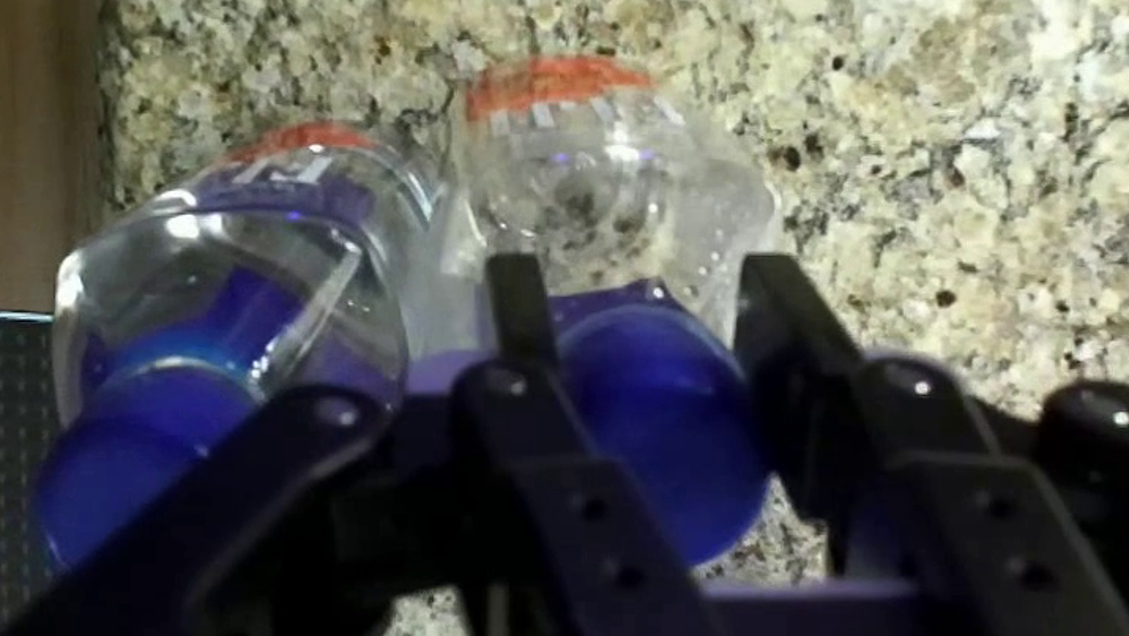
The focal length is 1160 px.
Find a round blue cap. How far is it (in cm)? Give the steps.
Position in the image: (156, 417)
Edge pixels: (40, 526), (207, 370)
Apparent size = sqrt((207 - 40)^2 + (526 - 370)^2) = 229 px
Actual size: about 3.1 cm
Distance from the camera = focal length * actual size / apparent size = 1160 * 3.1 / 229 = 15.7 cm
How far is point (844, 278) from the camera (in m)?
0.327
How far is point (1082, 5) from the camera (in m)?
0.307
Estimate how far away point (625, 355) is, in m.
0.149
